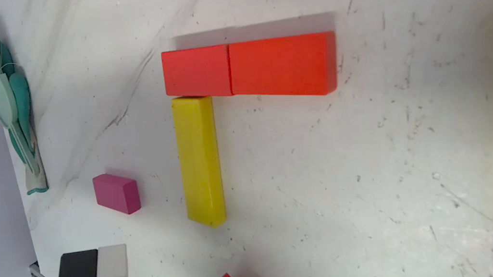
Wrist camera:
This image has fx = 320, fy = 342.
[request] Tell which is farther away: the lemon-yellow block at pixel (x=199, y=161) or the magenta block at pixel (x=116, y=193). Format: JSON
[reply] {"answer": "magenta block"}
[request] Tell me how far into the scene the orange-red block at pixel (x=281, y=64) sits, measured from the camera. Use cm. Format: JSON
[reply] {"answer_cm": 17.3}
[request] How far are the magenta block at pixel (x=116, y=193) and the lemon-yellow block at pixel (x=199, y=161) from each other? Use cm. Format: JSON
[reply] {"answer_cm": 12.9}
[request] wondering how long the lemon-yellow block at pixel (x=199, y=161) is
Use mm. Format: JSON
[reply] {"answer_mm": 90}
